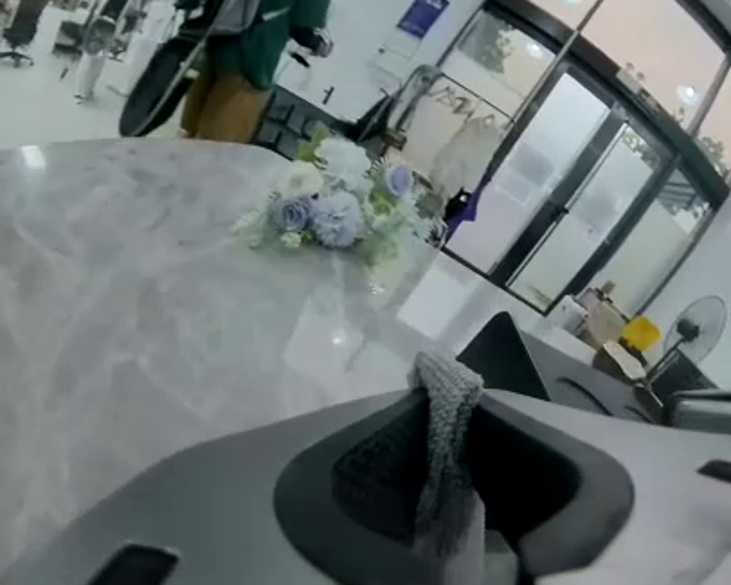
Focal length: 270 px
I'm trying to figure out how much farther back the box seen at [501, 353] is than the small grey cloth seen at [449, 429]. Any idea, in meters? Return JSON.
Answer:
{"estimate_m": 0.10}
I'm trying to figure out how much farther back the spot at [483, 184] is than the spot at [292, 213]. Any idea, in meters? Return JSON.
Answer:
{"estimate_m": 1.80}
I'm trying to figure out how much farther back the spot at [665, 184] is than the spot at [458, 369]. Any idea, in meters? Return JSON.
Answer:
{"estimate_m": 1.44}
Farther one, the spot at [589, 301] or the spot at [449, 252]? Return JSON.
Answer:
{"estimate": "spot at [449, 252]"}
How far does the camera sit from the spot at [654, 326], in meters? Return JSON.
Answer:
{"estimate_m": 1.83}
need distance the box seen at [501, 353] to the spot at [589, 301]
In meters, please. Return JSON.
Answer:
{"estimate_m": 2.64}
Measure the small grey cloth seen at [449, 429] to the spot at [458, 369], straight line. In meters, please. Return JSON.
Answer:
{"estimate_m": 0.02}
